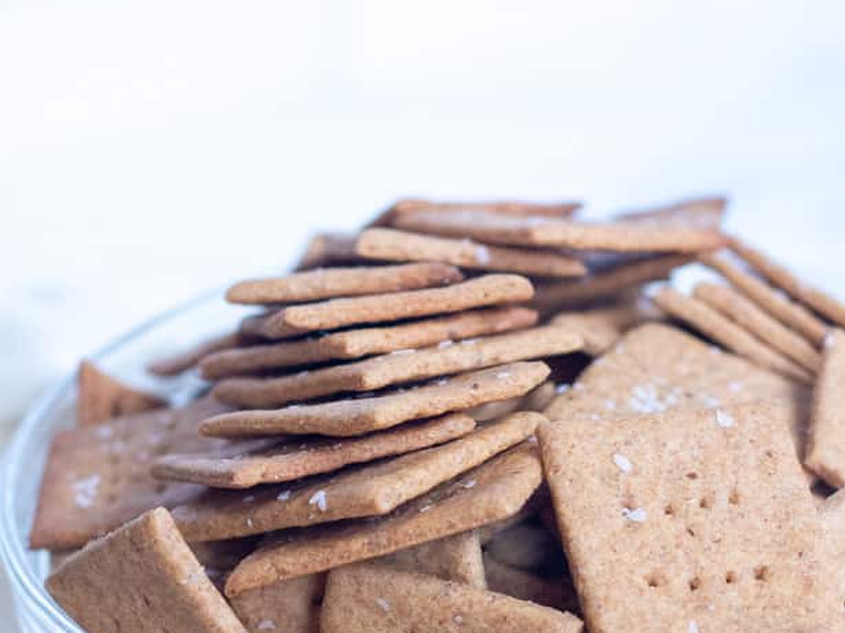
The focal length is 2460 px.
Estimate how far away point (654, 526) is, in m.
0.35
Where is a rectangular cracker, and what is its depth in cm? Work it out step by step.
Location: (348, 486)
Edges: (182, 531), (534, 430)
Size in pixels = sqrt((534 - 182)^2 + (531 - 430)^2) = 366 px
True size: about 5.2 cm
Depth = focal length * true size / size in pixels = 2460 * 5.2 / 366 = 35.0 cm
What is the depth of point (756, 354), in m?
0.41
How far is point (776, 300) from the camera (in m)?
0.42
